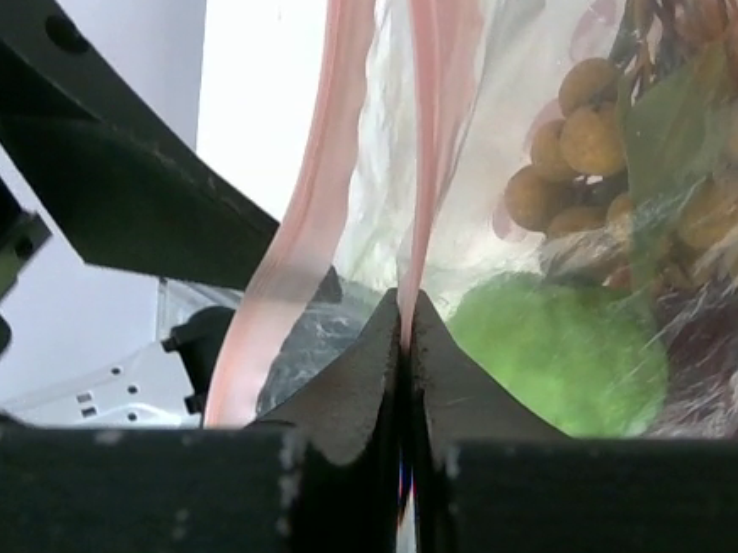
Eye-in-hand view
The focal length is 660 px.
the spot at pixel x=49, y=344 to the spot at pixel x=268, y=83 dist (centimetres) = 40
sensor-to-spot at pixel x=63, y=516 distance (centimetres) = 3
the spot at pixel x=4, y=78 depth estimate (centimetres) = 14
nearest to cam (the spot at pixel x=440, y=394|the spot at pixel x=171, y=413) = spot at pixel x=440, y=394
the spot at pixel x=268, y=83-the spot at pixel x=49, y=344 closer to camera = spot at pixel x=268, y=83
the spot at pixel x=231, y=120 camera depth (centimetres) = 63
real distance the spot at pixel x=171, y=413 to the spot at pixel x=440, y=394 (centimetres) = 42
